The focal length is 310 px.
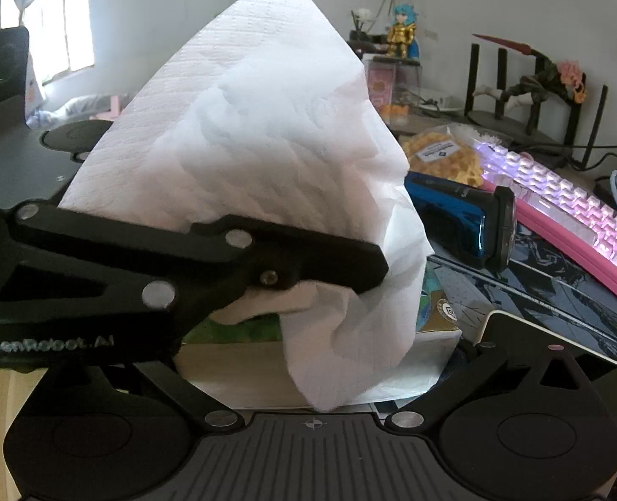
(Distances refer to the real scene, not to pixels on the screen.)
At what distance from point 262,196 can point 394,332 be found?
0.055 m

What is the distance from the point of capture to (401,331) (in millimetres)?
90

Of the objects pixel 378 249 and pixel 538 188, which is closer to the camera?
pixel 378 249

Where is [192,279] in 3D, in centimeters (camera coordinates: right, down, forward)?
(-2.7, 0.7, 7.1)

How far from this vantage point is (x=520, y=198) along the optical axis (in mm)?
234

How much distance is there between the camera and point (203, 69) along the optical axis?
0.070 metres

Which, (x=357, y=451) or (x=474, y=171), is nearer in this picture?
(x=357, y=451)

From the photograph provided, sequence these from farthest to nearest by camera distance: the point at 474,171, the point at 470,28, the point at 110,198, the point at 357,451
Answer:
the point at 470,28, the point at 474,171, the point at 110,198, the point at 357,451

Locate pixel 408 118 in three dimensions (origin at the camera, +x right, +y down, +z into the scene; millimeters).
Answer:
(170, -225, 490)

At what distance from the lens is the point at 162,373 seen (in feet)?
0.236

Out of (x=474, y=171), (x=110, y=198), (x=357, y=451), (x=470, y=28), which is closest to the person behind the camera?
(x=357, y=451)

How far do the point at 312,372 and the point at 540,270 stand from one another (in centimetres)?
19.9

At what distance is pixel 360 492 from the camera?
0.035m

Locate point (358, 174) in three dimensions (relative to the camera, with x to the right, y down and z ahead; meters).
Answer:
(0.014, -0.022, 0.088)

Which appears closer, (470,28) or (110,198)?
(110,198)

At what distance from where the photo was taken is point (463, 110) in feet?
1.771

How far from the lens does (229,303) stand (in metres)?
0.083

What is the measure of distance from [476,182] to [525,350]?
163 millimetres

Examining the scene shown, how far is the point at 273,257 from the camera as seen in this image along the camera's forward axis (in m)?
0.084

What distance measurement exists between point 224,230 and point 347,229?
1.41 inches

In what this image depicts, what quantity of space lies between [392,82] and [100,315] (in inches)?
22.20

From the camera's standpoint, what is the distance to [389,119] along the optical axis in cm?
46.8
